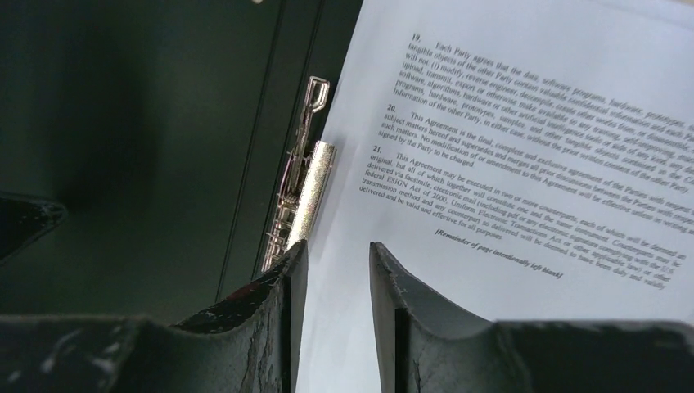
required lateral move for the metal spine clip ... Left.
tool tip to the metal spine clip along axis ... 2.1in.
